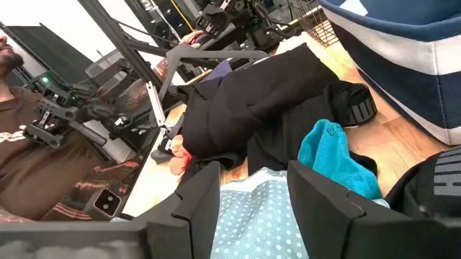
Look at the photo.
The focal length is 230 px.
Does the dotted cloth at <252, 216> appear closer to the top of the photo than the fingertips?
No.
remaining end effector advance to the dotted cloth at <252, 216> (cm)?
6.3 centimeters along the approach axis.
